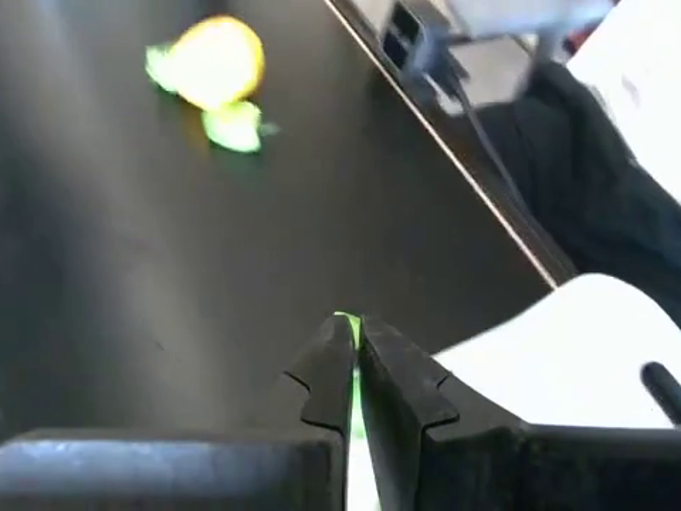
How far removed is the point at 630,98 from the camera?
1.564 feet

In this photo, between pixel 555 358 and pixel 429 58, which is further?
pixel 429 58

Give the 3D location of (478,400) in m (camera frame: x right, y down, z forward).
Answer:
(0.020, 0.021, 0.067)

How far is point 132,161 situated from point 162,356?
13.1 cm

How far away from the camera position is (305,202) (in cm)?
29.0

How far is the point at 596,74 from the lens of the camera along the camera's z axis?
49.8 centimetres

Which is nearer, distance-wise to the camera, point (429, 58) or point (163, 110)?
point (163, 110)

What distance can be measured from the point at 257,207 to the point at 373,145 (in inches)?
3.96

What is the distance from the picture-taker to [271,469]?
34mm

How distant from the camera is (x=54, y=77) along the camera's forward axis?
30.5cm

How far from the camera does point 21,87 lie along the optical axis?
0.969 feet

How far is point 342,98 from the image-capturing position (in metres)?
0.347

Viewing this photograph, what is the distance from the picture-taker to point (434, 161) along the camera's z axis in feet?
1.085

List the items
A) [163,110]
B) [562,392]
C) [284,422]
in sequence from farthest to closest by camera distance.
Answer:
[163,110], [562,392], [284,422]

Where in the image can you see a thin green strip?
(356, 406)

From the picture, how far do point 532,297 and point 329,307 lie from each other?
5.01 inches

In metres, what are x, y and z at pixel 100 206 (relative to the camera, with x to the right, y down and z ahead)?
(-0.140, -0.029, 0.260)

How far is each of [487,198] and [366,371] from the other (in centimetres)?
26.2
